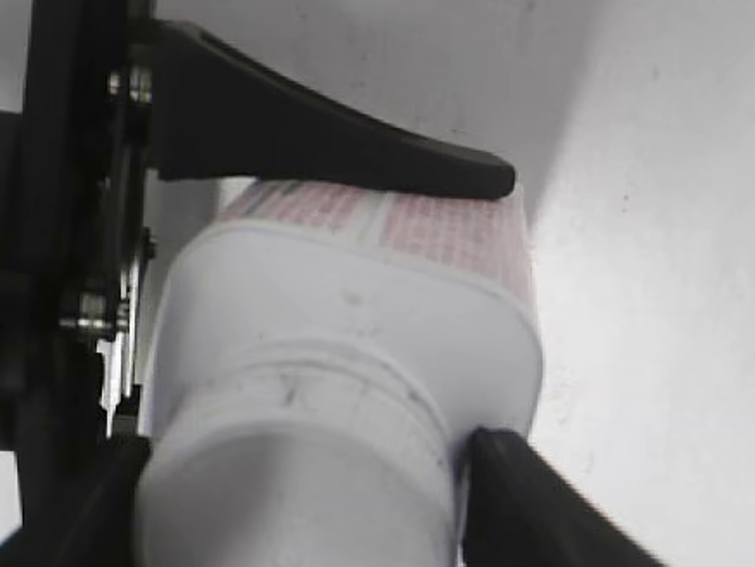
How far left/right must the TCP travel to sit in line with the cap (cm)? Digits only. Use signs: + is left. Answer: 0.3
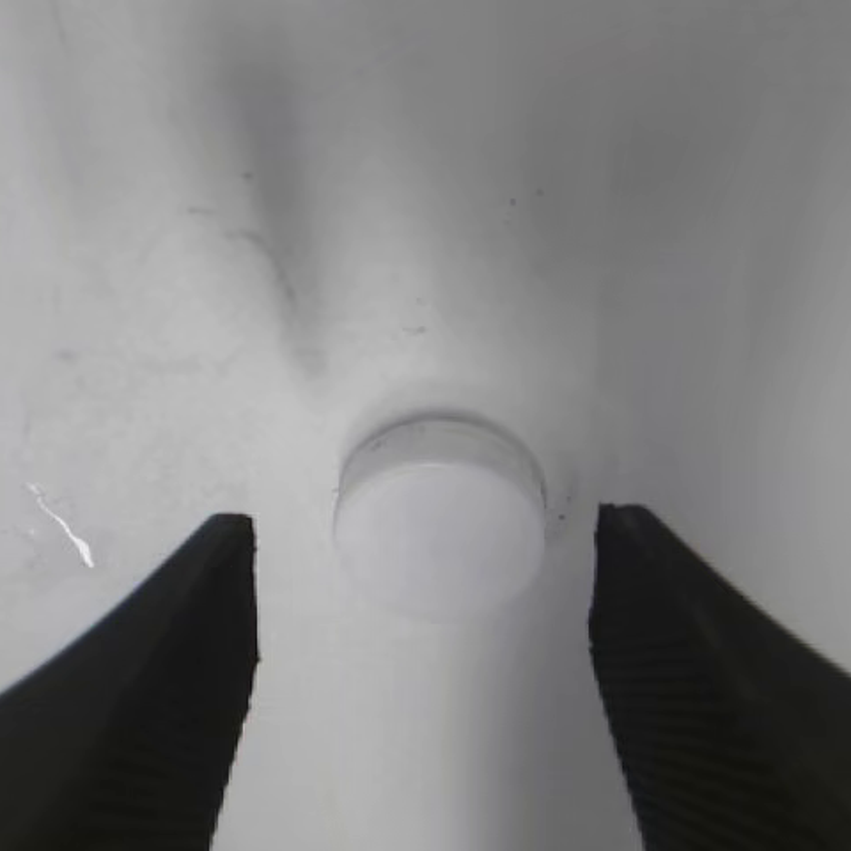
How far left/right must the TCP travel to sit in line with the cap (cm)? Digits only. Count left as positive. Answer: -0.3
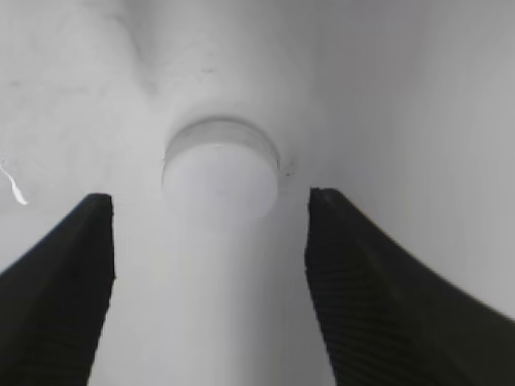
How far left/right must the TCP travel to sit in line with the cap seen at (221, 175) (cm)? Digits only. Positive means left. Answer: -0.4
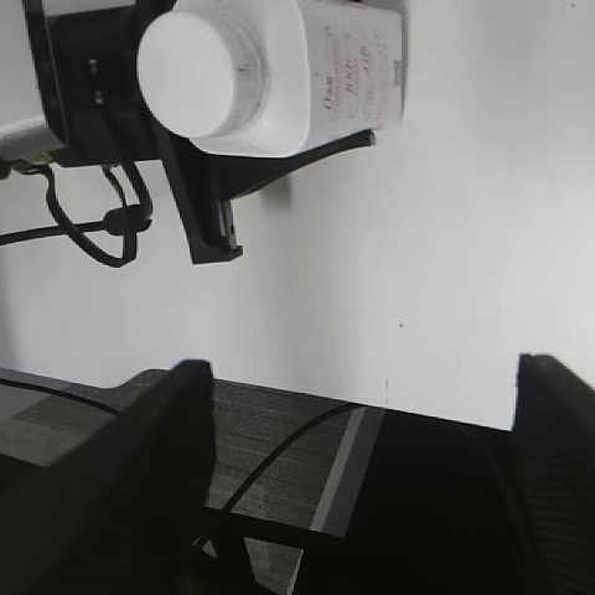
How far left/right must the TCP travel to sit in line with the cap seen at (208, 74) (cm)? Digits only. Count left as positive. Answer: 4.6
